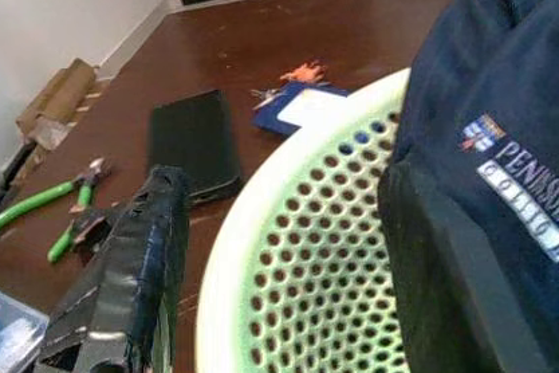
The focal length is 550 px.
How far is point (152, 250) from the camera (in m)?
0.079
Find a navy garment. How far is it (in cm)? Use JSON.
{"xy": [523, 118], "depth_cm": 23.2}
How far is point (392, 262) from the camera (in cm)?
9.9
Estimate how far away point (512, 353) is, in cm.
6.1
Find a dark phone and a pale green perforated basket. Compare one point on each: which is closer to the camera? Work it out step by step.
Dark phone: at (189, 128), depth ≈ 49.9 cm
Pale green perforated basket: at (303, 372), depth ≈ 22.4 cm
Compare the depths: 22.4 < 49.9
Closer to the camera: pale green perforated basket
